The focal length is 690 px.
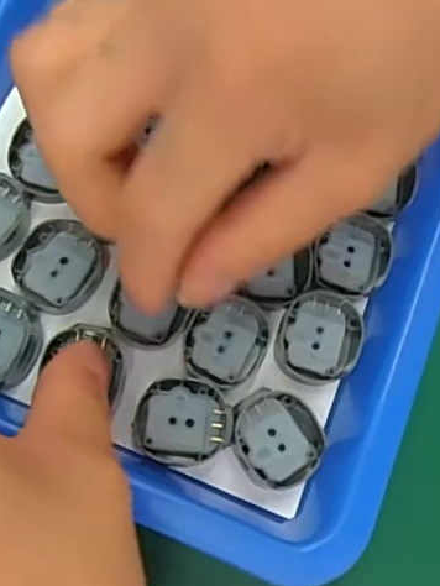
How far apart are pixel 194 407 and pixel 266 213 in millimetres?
71

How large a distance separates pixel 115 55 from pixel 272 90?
40 millimetres

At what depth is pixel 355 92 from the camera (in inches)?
5.67

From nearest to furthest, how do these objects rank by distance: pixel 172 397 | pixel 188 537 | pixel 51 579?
pixel 51 579, pixel 188 537, pixel 172 397

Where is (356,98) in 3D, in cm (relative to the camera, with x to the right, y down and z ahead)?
(2.9, -4.2, 14.5)

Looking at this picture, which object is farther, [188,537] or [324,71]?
[188,537]

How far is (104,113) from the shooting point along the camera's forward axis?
15.9 centimetres

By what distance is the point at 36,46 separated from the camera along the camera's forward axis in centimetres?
16.5

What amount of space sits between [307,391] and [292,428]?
0.050 ft

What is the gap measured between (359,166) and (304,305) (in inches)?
2.78

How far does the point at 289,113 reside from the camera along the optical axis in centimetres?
14.2

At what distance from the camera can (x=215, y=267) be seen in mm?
180

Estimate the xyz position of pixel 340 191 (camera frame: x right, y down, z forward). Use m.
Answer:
(0.029, -0.025, 0.166)

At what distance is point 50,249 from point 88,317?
2.5cm

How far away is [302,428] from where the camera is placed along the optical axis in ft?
0.70

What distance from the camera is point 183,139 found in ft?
0.47

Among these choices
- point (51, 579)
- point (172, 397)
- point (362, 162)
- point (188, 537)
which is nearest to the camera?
point (51, 579)

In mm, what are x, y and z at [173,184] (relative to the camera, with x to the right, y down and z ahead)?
(-10, -24, 150)

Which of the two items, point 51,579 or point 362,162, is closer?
point 51,579

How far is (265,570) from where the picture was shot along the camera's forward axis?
188 millimetres

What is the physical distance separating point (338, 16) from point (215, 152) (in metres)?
0.04

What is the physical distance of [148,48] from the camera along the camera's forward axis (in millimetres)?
151

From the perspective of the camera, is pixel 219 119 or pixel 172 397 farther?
pixel 172 397
